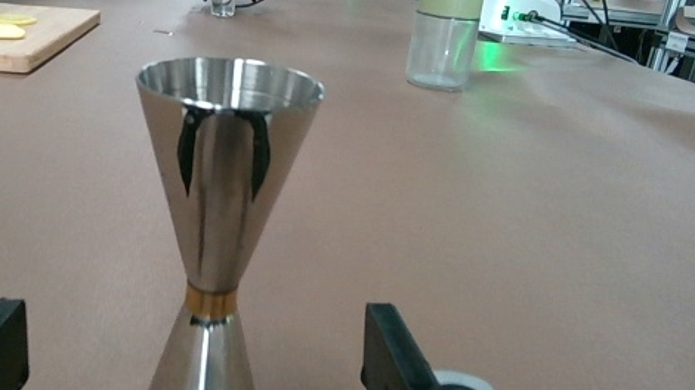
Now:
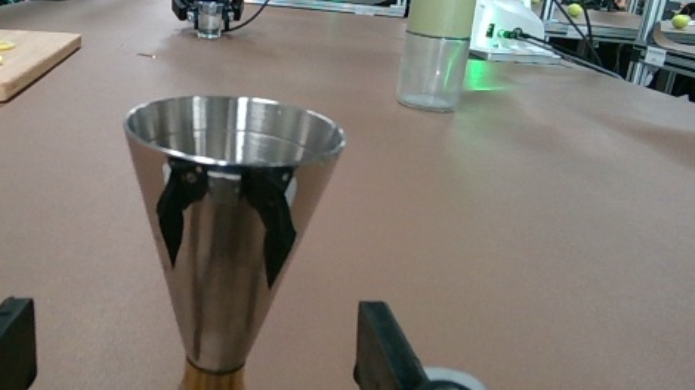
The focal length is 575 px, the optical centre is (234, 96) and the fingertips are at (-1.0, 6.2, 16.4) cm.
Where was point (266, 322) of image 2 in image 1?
[260, 259]
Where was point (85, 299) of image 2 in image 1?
[101, 247]
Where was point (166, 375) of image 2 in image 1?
[172, 312]
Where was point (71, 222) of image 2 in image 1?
[90, 182]
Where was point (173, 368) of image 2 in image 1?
[179, 306]
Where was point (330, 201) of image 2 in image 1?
[337, 171]
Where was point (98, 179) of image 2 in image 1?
[115, 145]
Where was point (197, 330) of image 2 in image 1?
[198, 255]
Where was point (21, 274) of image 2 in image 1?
[44, 225]
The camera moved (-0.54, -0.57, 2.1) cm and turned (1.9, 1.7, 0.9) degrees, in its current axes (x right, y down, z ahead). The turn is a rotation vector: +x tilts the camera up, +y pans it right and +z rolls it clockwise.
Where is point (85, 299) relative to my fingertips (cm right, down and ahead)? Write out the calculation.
Same point in image 1: (101, 247)
Lens distortion: small
Without the rotation = (101, 247) rotated by (-1.9, -1.7, -0.9) degrees = (84, 271)
Parallax in y = 271 - 299 = -28 px
Pixels from centre = 271 - 96 = 175 px
Depth = (focal length · move down - pixels from centre · move ahead) / parallax = (575 · (-0.57) - 175 · 2.1) / (-28) = (-327.75 - 367.5) / (-28) = -695.25 / (-28) = 24.8 cm
Right of the camera = (x - centre x) · depth / focal length = (85 - 234) · 24.8 / 575 = -6.4 cm
Down from the camera = (y - centre y) · depth / focal length = (299 - 96) · 24.8 / 575 = 8.8 cm
Offset = (right, down, depth) - fingertips = (-6.4, 8.8, 24.8) - (-1.0, 6.2, 16.4) = (-5.4, 2.6, 8.4) cm
Between the fingers? no
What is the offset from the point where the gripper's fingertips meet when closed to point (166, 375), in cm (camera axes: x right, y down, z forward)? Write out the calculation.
Same point in image 1: (172, 312)
Lens distortion: small
Without the rotation = (172, 312) rotated by (-1.9, -1.7, -0.9) degrees = (157, 336)
Parallax in y = 336 - 375 = -39 px
Pixels from centre = 336 - 96 = 240 px
Depth = (focal length · move down - pixels from centre · move ahead) / parallax = (575 · (-0.57) - 240 · 2.1) / (-39) = (-327.75 - 504) / (-39) = -831.75 / (-39) = 21.3 cm
Right of the camera ≈ -2.6 cm
Down from the camera ≈ 10.5 cm
Offset = (right, down, depth) - fingertips = (-2.6, 10.5, 21.3) - (-1.0, 6.2, 16.4) = (-1.6, 4.3, 4.9) cm
Between the fingers? no
